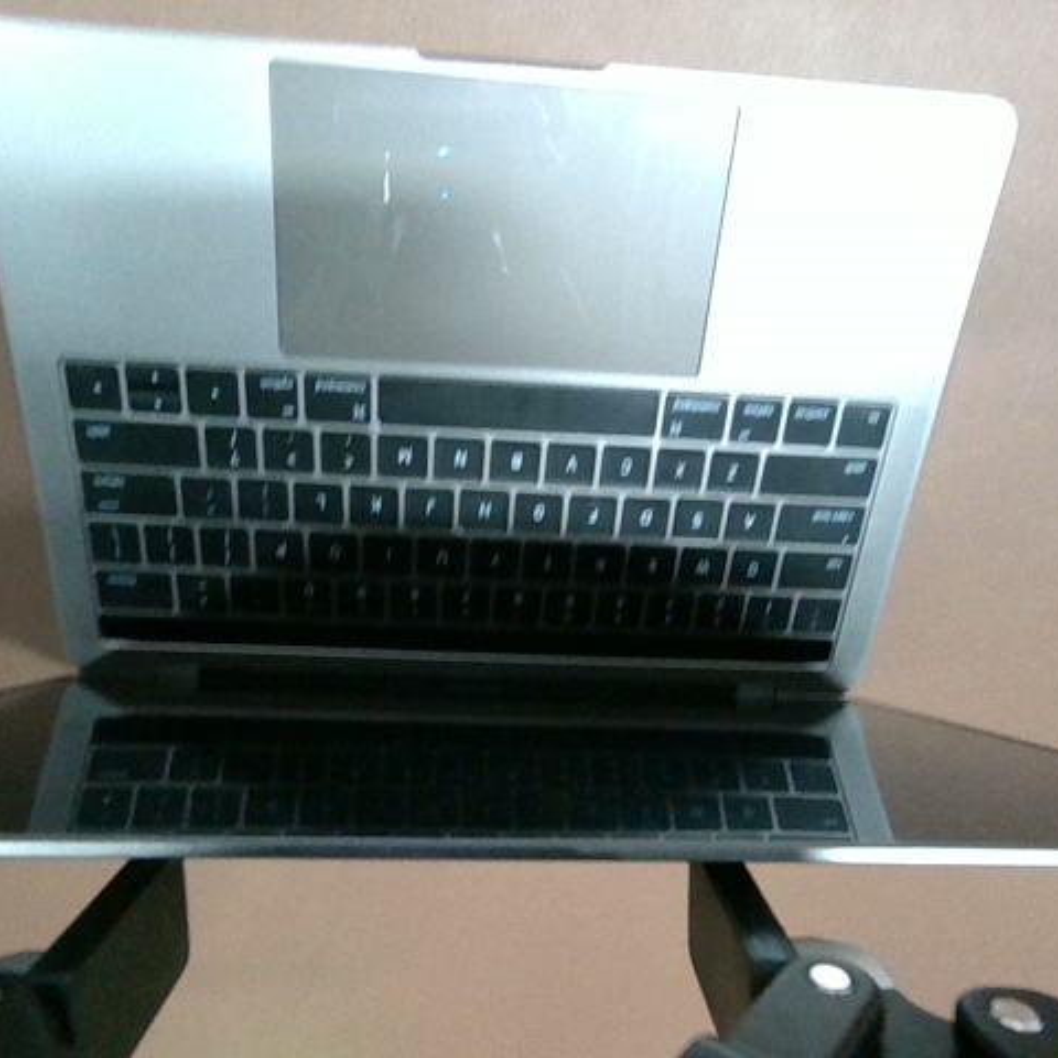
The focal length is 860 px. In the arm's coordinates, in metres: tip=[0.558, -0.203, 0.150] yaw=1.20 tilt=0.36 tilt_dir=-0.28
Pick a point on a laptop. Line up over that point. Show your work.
Laptop: pixel (481, 402)
Going straight down, the gripper lands at: (442, 854)
Gap right in the image ≈ 0.012 m
Gap up in the image ≈ 0.046 m
Image right, in the arm's axes = (cos(yaw), sin(yaw)) = (cos(1.20), sin(1.20)) = (0.362, 0.932)
Image up, in the arm's axes = (-sin(yaw), cos(yaw)) = (-0.932, 0.362)
Move = gap right · image right + gap up · image up = 0.012 · (0.362, 0.932) + 0.046 · (-0.932, 0.362) = (-0.039, 0.028) m
Goal = tip + move = (0.558, -0.203) + (-0.039, 0.028) = (0.519, -0.175) m
Distance to move = √((-0.039)² + 0.028²) = 0.048 m
Lined up before the move (within 0.02 m)? 0.048 ≥ 0.02, so no
